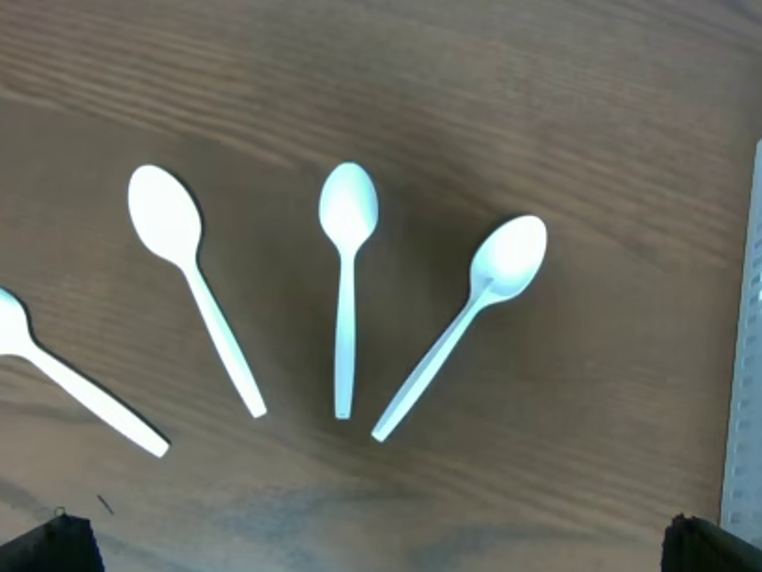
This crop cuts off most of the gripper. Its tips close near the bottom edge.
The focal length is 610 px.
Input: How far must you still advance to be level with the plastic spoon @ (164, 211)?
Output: 11.4in
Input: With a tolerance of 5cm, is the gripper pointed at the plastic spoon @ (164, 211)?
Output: nope
